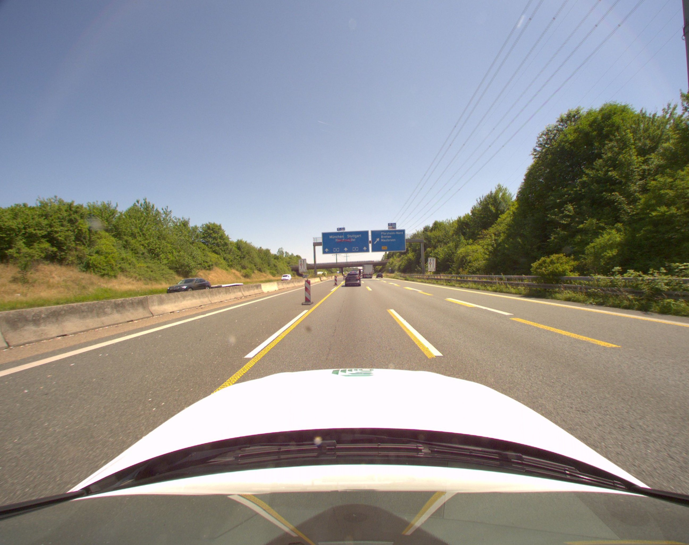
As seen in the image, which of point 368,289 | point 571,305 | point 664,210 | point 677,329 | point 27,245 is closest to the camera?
point 677,329

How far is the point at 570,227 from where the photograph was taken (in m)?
20.1

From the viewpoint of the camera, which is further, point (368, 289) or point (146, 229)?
point (146, 229)

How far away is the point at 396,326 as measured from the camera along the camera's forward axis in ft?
23.7

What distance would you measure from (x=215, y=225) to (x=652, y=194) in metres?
78.9

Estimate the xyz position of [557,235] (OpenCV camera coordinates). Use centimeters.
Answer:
(1634, -276, 2025)

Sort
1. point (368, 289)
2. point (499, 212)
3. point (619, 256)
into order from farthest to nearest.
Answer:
point (499, 212) > point (368, 289) > point (619, 256)

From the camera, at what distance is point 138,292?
2982 cm

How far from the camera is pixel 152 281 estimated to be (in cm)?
3820

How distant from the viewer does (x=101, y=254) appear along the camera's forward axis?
1304 inches

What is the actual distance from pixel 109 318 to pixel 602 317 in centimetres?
1573

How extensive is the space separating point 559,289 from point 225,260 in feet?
242

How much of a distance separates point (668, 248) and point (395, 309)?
43.8ft

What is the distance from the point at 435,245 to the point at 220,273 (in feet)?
168

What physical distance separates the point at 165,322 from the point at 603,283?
17742 millimetres

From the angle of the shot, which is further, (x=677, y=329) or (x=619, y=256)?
(x=619, y=256)

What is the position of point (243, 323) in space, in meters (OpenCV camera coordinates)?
(-3.31, 1.62, 8.05)

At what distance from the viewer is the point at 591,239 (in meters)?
17.0

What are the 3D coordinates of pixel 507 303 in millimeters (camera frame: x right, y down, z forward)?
(7528, 1525, 12304)

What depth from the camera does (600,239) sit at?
54.6 ft

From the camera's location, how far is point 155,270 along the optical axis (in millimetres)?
40805

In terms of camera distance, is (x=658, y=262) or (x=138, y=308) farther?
(x=658, y=262)

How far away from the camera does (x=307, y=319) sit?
27.7 feet
